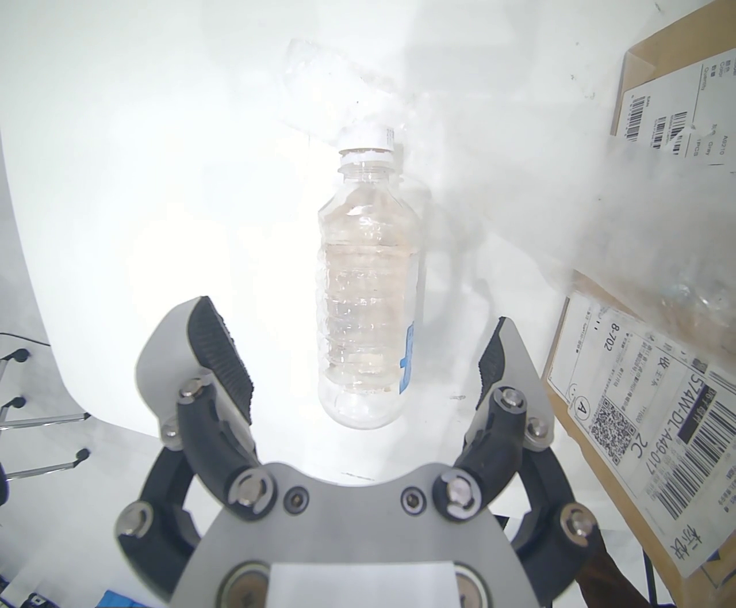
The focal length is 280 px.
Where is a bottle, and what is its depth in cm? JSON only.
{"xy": [369, 254], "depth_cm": 14.2}
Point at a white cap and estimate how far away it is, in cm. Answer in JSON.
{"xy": [361, 142], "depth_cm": 13.1}
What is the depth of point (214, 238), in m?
0.213
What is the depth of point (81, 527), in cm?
167.1
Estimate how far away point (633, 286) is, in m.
0.139
